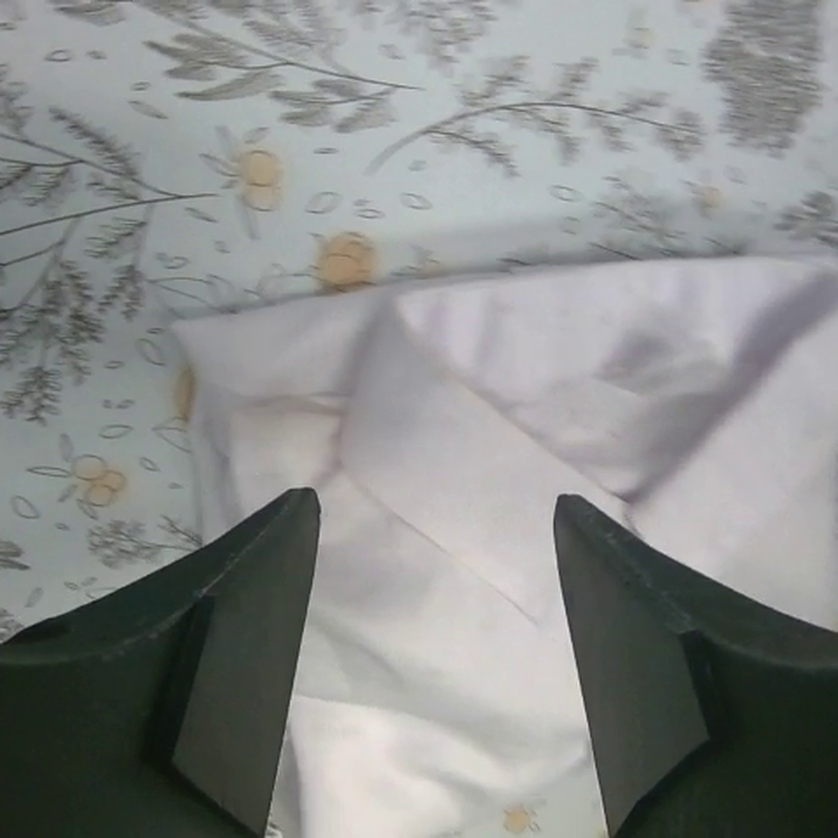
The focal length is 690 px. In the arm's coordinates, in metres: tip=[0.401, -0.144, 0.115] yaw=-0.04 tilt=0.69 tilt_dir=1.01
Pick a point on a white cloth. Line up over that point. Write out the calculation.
White cloth: at (666, 391)
Where the gripper would land: (351, 424)
Offset right in the image: about 0.111 m
Offset up in the image: about 0.002 m
Image right, in the arm's axes = (cos(yaw), sin(yaw)) = (cos(-0.04), sin(-0.04)) = (0.999, -0.040)
Image up, in the arm's axes = (-sin(yaw), cos(yaw)) = (0.040, 0.999)
Move = offset right * image right + offset up * image up = 0.111 * (0.999, -0.040) + 0.002 * (0.040, 0.999) = (0.111, -0.002) m
New position = tip + move = (0.401, -0.144) + (0.111, -0.002) = (0.512, -0.146) m
Distance to move = sqrt(0.111^2 + (-0.002)^2) = 0.111 m
Lined up to begin with (within 0.02 m)? 0.111 >= 0.02, so no
